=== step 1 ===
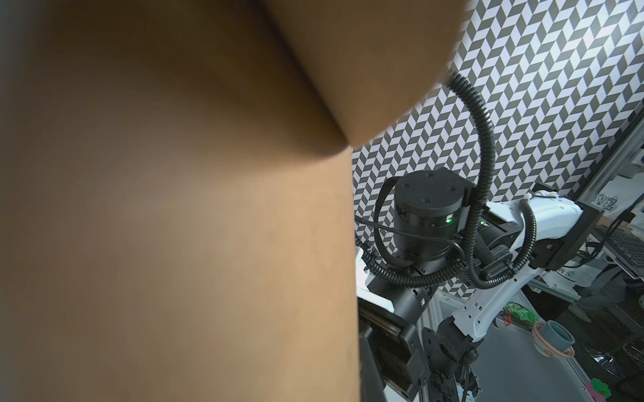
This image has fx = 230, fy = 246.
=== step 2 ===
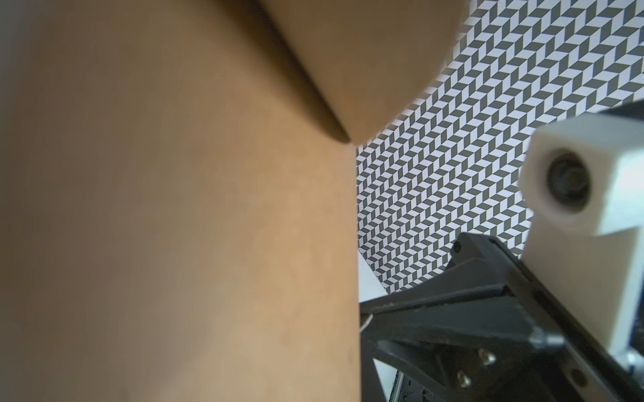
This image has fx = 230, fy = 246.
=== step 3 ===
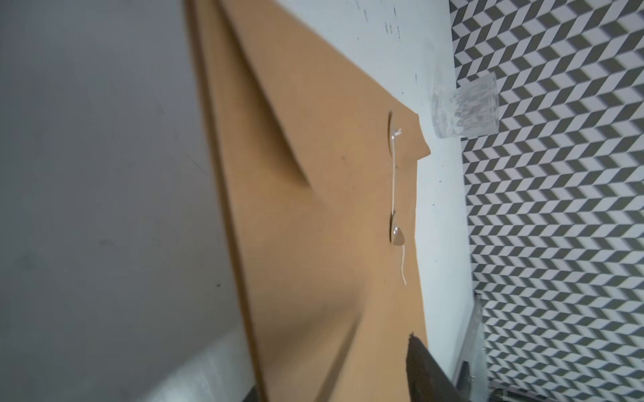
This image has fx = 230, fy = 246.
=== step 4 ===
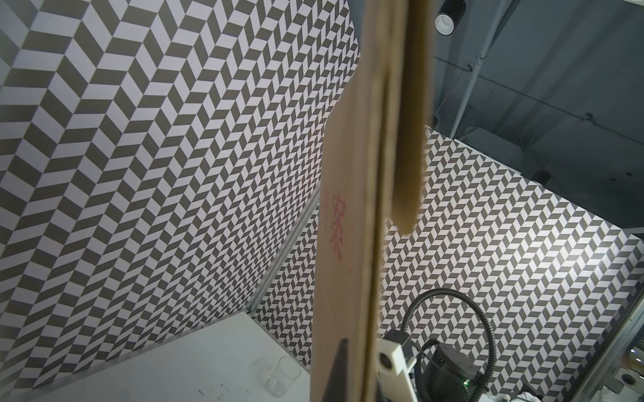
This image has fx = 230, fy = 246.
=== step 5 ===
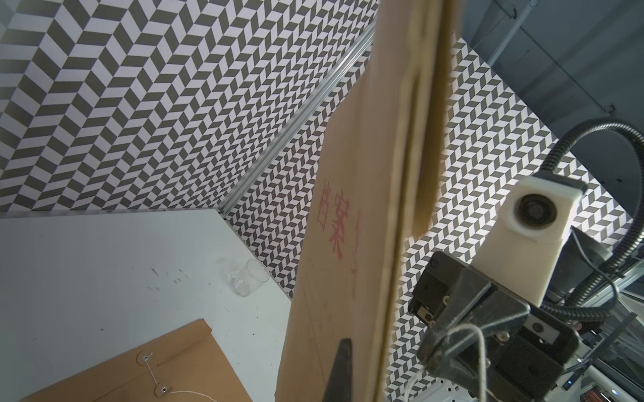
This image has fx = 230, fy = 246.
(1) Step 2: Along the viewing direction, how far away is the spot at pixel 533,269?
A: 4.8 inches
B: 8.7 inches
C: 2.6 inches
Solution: A
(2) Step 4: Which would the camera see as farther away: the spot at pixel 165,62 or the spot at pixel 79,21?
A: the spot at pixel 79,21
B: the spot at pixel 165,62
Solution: B
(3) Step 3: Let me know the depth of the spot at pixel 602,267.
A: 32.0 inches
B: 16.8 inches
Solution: B
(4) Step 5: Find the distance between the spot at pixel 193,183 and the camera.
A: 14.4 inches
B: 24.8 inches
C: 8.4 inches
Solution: B
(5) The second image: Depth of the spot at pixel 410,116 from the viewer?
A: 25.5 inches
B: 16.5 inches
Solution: A
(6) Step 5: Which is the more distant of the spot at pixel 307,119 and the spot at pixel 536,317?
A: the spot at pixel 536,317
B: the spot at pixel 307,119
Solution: B
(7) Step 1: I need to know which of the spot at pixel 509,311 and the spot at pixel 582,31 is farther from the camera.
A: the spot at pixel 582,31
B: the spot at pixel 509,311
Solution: B
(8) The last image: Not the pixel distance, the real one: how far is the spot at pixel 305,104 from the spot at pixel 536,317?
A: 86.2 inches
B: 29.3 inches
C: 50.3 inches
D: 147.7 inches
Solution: B
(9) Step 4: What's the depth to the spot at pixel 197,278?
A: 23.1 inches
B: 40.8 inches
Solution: A
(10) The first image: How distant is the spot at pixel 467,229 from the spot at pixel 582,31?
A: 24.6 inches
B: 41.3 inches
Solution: A
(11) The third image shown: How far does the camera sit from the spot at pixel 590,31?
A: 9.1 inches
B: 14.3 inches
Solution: B
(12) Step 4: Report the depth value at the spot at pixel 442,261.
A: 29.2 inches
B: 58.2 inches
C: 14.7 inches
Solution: A
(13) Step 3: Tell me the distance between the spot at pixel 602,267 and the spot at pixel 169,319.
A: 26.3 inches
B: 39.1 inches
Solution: A
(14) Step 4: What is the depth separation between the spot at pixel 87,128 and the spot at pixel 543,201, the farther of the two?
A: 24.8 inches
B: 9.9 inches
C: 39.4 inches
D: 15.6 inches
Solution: D
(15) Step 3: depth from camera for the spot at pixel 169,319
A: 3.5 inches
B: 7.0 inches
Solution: A
